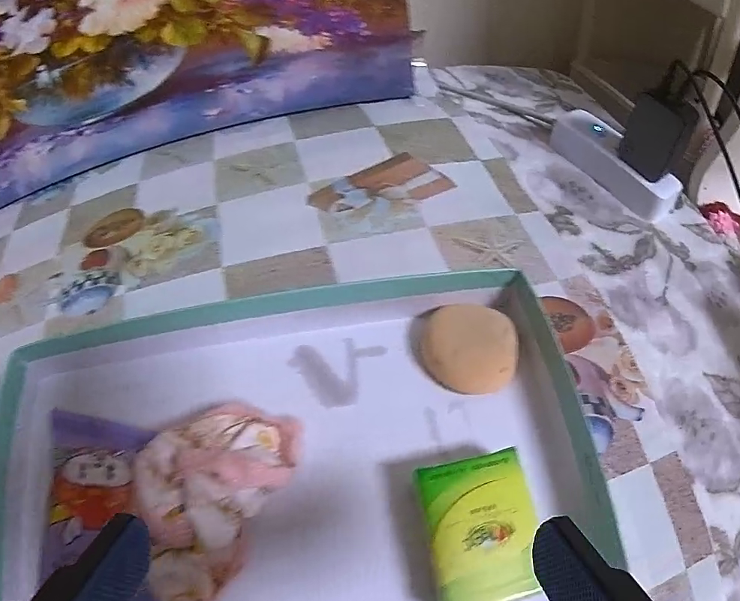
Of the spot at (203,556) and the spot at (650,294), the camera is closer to the spot at (203,556).
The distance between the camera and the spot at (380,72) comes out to 0.388 m.
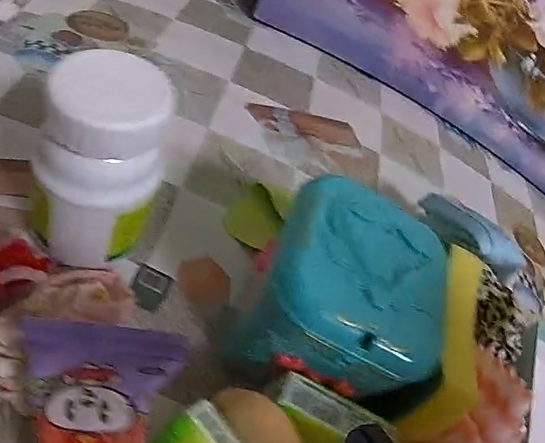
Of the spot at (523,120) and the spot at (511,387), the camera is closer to the spot at (511,387).
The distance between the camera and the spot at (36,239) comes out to 0.230 m.
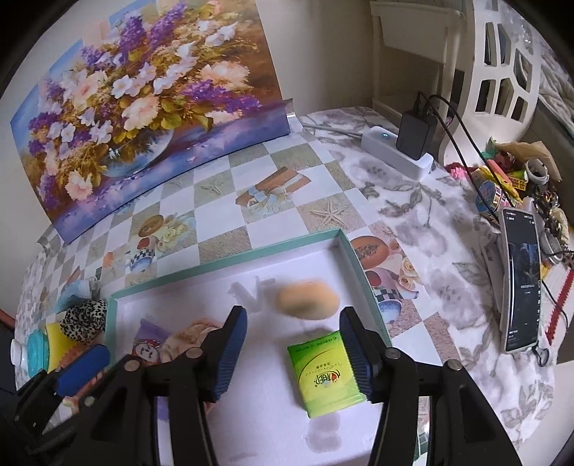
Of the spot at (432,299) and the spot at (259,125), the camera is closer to the spot at (432,299).
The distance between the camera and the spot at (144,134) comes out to 0.280 m.
